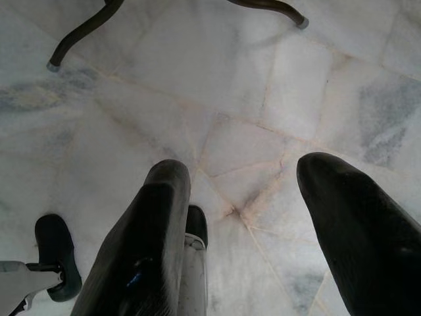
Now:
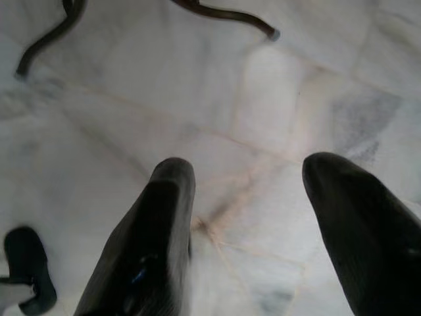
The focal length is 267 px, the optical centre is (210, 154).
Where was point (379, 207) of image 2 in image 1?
on the gripper
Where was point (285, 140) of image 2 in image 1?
[314, 127]
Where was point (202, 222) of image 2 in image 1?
[234, 208]
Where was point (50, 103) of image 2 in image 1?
[83, 92]
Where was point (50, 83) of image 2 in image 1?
[83, 73]
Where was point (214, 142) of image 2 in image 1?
[245, 130]
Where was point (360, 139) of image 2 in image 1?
[388, 125]
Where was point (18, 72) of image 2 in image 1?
[51, 63]
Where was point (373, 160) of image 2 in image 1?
[400, 146]
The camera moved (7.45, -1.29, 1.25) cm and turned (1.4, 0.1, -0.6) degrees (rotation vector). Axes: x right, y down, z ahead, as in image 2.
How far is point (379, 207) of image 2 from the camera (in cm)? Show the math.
Same point in image 1: it moves with the camera, so can't triangulate
Depth ~ 6.5 cm
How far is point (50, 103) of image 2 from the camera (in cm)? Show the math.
Same point in image 1: (83, 92)
Lens distortion: small
Without the rotation = (83, 92) rotated by (-1.4, -0.1, 0.6) degrees = (84, 97)
Shift in x = 84 - 50 = 34 px
Pixels from centre = 84 - 210 = -126 px
Depth = (focal length * move right - pixels from centre * move ahead) / shift = (267 * 7.45 - (-126) * 1.25) / 34 = (1989.15 - (-157.5)) / 34 = 2146.65 / 34 = 63.1 cm
